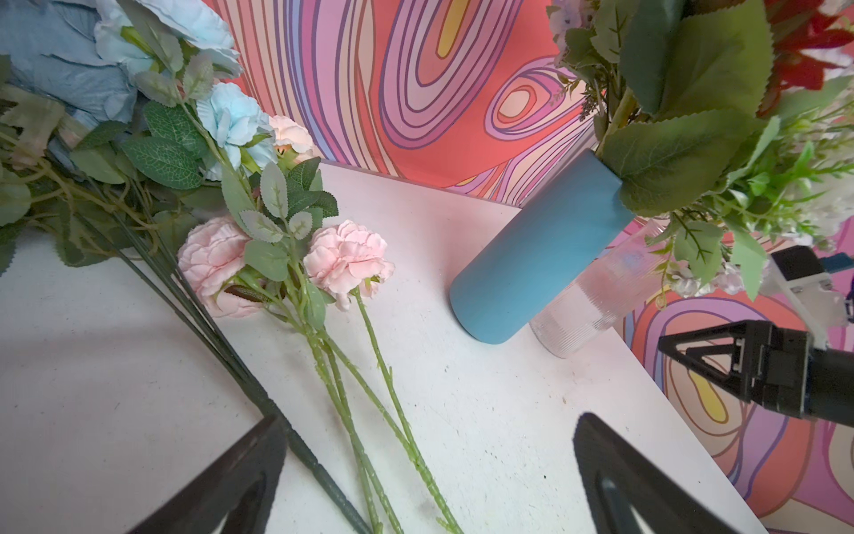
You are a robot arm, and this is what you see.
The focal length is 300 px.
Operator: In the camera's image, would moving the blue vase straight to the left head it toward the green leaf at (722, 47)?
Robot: no
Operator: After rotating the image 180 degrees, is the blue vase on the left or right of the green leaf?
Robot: right
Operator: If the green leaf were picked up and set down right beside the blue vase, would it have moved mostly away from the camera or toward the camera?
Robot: away from the camera
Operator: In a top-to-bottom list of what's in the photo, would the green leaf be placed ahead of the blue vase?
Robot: yes
